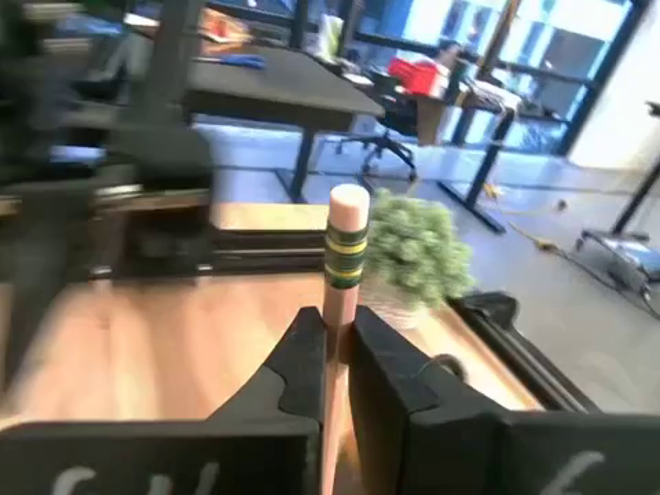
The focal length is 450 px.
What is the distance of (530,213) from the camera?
355.4 cm

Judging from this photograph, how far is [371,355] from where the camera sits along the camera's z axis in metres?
0.08

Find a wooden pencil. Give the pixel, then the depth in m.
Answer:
[338,315], 0.095 m

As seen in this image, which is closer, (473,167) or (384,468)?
(384,468)

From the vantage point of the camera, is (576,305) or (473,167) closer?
(576,305)

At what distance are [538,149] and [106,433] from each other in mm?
5589

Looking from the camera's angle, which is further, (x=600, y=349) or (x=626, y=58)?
(x=626, y=58)

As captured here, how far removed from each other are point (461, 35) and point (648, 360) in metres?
2.83

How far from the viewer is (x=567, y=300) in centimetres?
250.8

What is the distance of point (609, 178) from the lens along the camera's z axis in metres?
5.00

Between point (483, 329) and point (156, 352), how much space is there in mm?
369

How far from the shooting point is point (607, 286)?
2.78m

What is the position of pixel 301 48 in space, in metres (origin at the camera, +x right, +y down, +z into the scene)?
(-0.078, -0.539, 1.208)

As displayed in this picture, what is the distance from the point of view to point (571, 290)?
8.583 ft

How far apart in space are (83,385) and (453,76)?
8.508ft

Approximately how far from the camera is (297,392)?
0.06 metres

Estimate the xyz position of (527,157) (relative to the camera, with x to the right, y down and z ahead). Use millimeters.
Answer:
(2107, -968, 4970)

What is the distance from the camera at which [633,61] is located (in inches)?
184.54
